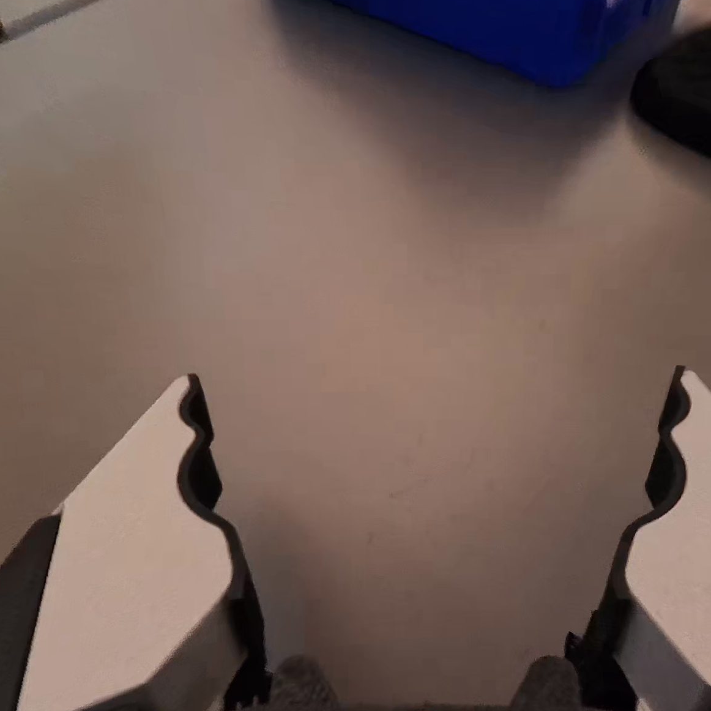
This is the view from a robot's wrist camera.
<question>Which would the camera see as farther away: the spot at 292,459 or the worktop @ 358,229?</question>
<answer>The worktop @ 358,229.</answer>
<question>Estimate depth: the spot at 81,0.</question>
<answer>43.8 cm.</answer>
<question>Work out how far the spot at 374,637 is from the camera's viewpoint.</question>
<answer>14.7 cm.</answer>
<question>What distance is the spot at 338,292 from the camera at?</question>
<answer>23.4 cm.</answer>
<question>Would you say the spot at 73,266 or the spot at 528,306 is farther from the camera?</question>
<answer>The spot at 73,266.</answer>
